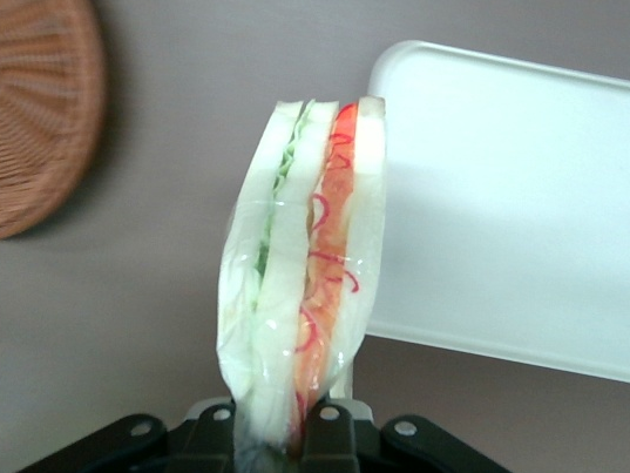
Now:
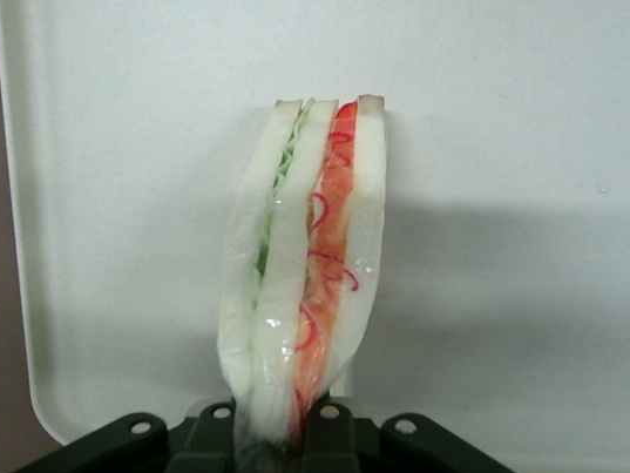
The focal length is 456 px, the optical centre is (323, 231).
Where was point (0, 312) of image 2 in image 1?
hidden
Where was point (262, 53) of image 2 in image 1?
[505, 128]
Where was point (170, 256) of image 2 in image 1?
[426, 227]
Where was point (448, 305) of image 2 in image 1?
[571, 273]
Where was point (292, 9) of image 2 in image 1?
[526, 109]
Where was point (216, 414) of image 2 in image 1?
on the gripper
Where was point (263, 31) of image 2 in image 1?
[508, 117]
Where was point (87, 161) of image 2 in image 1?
[394, 170]
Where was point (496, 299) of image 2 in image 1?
[598, 273]
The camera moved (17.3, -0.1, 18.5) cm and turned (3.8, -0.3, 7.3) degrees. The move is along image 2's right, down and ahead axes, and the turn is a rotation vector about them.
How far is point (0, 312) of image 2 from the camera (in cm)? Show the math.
In image 1: hidden, so can't triangulate
Estimated depth ~ 23.8 cm
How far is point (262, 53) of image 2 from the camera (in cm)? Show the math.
In image 1: (505, 128)
Lens distortion: small
Corrected for the turn = (505, 128) rotated by (-3.8, 0.3, -7.3) degrees = (493, 137)
Disparity in x = 493 - 262 = 231 px
Pixels from centre = 493 - 323 = 170 px
Depth = (focal length * move right - pixels from centre * move ahead) / disparity = (456 * 17.3 - 170 * 18.5) / 231 = (7888.8 - 3145) / 231 = 4743.8 / 231 = 20.5 cm
